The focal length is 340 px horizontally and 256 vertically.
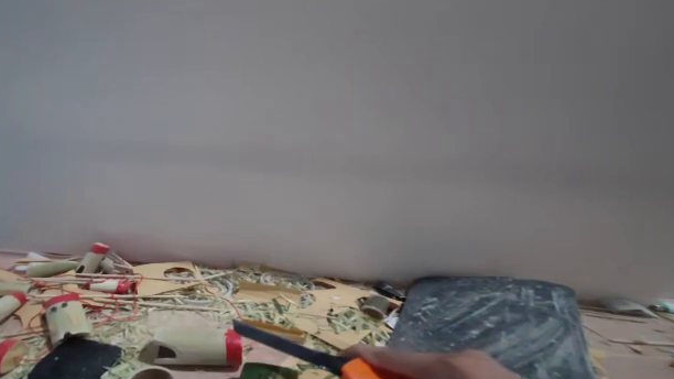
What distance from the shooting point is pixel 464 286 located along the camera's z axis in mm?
542

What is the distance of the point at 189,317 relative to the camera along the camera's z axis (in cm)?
39.6

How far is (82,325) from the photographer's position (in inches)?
12.02

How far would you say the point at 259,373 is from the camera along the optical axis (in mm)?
246

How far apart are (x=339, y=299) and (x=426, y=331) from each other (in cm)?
11.1

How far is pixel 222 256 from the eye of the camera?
1.944ft

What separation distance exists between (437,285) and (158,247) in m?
0.472

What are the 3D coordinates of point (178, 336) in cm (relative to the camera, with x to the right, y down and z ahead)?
(-15.9, 20.1, 30.5)

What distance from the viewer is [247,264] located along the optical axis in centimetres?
54.1

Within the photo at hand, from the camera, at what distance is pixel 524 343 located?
0.419m

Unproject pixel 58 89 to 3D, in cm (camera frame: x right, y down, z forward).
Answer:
(-47.1, -23.7, 49.6)

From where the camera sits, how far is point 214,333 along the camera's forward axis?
315mm

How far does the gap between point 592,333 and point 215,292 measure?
512mm

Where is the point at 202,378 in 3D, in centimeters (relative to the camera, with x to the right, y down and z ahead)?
(-13.3, 25.8, 30.5)

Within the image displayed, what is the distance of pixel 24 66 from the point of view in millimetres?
461
